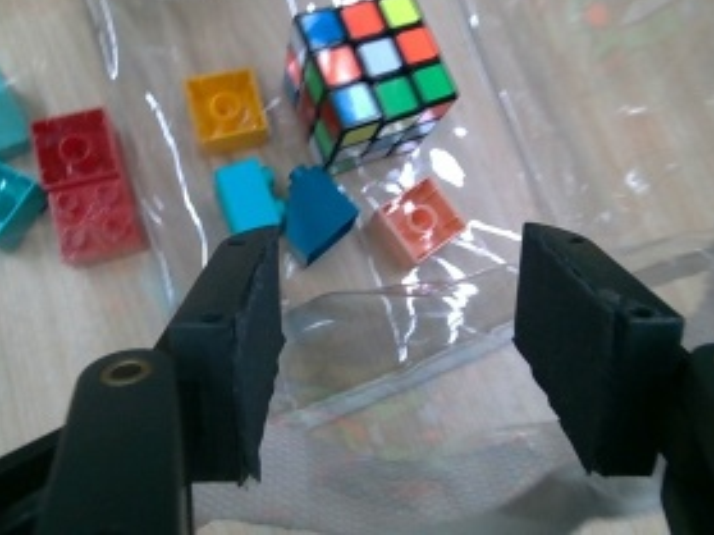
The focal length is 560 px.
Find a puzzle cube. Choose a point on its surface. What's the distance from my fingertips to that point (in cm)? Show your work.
Where the fingertips would meet: at (399, 260), depth ≈ 11.2 cm
Puzzle cube: at (369, 80), depth ≈ 23.1 cm
Forward = object depth - fingertip depth = 23.1 - 11.2 = 11.9 cm
Right of the fingertips ≈ -0.3 cm
Down from the fingertips ≈ -6.8 cm
Total distance = √(forward² + right² + down²) = √(11.9² + (-0.3)² + (-6.8)²) = 13.7 cm
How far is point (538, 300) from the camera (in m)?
0.095
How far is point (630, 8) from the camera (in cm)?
34.0
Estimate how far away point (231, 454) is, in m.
0.075
